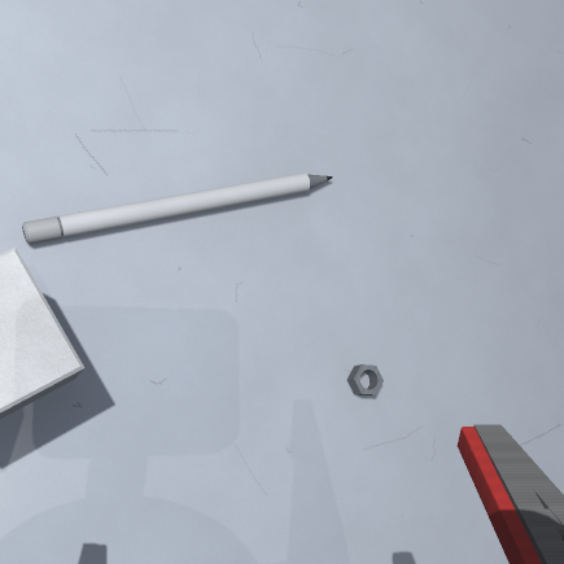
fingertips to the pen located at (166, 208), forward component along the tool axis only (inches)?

About 6.6 inches.

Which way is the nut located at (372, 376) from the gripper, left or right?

Right, I think.

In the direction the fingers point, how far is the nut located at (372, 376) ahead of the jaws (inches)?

The nut located at (372, 376) is 6.0 inches ahead.

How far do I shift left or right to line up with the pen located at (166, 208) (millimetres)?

Roughly 21 millimetres to the left.

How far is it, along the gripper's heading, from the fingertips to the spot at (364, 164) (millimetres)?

220 millimetres from the fingertips.

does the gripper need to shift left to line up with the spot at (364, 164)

no

